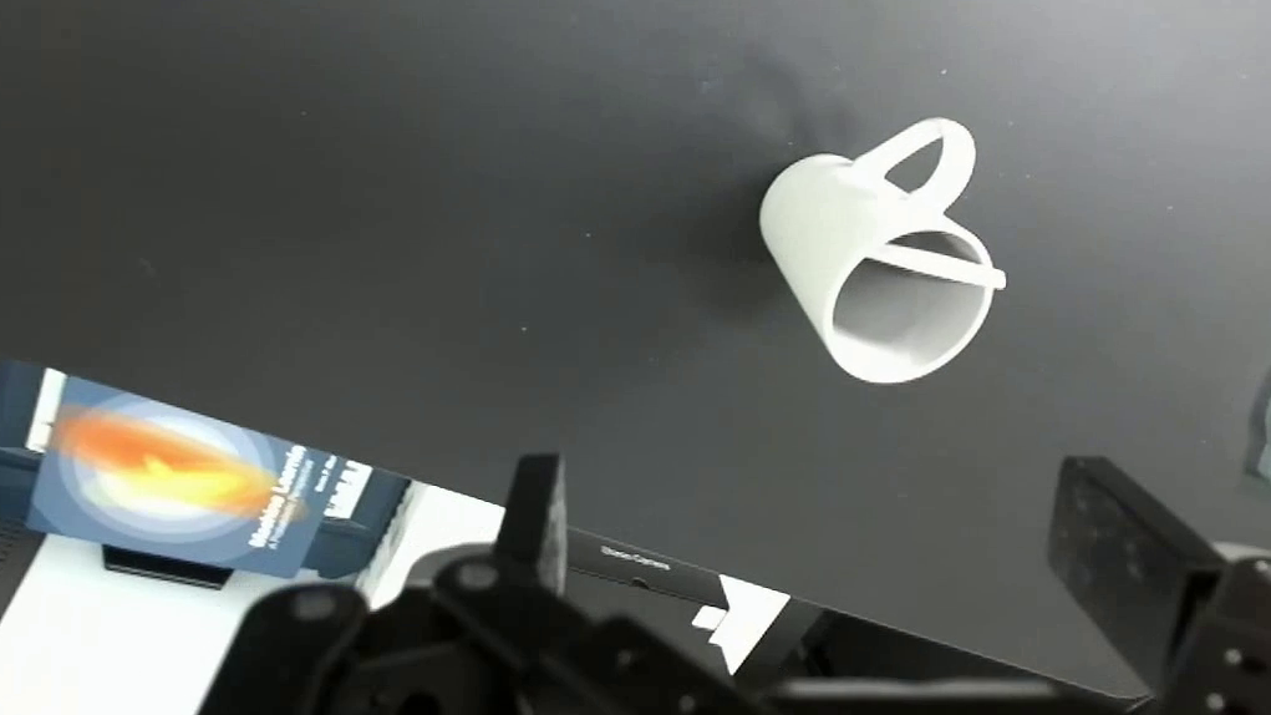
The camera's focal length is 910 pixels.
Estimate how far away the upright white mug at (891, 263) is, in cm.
49.9
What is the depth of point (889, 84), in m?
0.51
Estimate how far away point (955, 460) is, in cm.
67.5
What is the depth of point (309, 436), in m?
0.55
